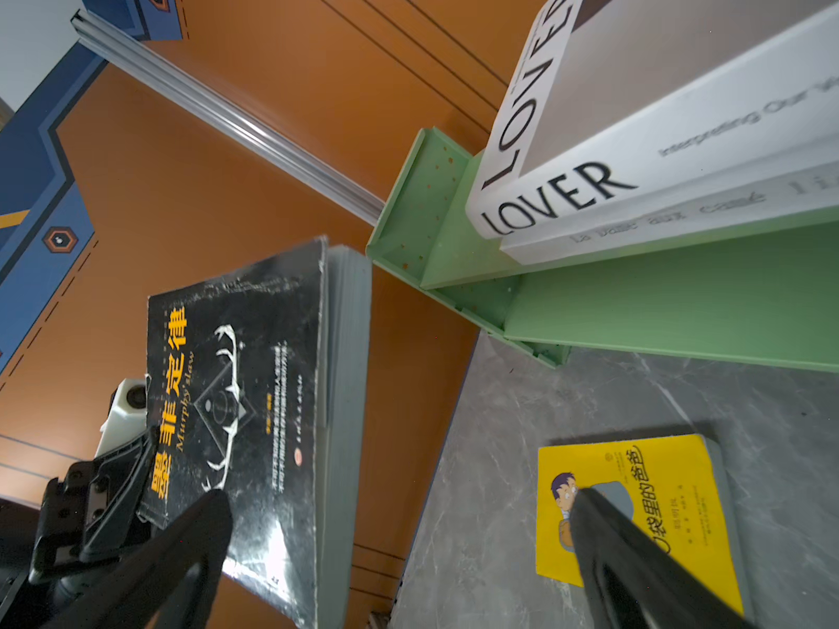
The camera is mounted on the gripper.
If the robot turns its camera a little to the left, does the yellow cartoon book seen at <659, 479> move toward the middle of the view?
Answer:
no
With equal real widths, which would appear wider in the image: the large white book seen at <653, 95> or the yellow cartoon book seen at <659, 479>?
Answer:
the large white book
If I push the yellow cartoon book seen at <659, 479> from its right side, will it move away from the centre or toward the centre of the photo?
Answer:
toward the centre
Does `assert z(the yellow cartoon book seen at <659, 479>) <= z(the large white book seen at <653, 95>)` pass, with z the distance along the camera's optical axis?
Answer:
no
